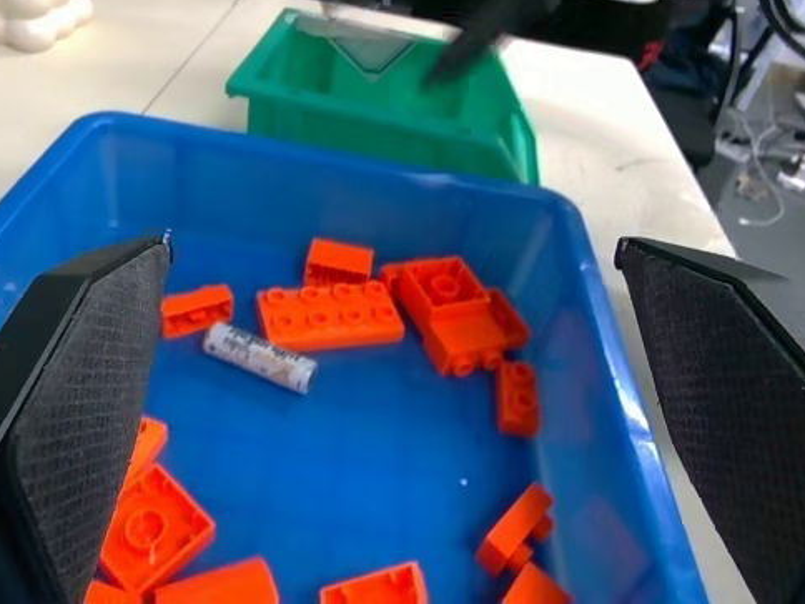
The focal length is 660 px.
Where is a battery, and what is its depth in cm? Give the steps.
Location: (258, 358)
Edges: (203, 334), (311, 379)
Size in the image = √((311 − 203)² + (379 − 334)²) = 117 px
Physical size ≈ 4.8 cm
Distance from the camera = focal length × physical size / size in the image = 660 × 4.8 / 117 = 27.1 cm
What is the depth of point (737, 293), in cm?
7.2
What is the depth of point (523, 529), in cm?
21.8
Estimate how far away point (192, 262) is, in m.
0.320
